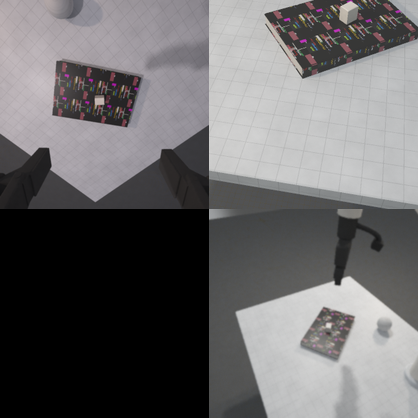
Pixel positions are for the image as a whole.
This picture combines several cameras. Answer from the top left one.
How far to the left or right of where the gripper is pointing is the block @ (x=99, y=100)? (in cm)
left: 1.8
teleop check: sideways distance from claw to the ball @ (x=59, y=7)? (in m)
left: 0.104
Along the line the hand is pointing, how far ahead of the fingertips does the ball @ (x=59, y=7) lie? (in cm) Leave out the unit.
24.5
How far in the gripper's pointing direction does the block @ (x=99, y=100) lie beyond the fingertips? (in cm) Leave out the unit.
25.7
